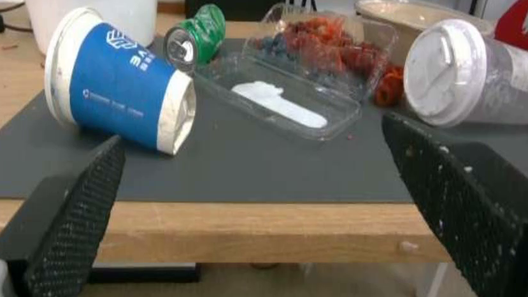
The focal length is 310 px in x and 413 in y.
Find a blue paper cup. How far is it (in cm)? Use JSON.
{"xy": [116, 88], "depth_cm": 26.4}
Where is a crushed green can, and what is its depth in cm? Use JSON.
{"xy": [197, 41], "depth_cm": 41.7}
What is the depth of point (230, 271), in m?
1.174
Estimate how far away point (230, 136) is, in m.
0.312
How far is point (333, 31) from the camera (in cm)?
45.3
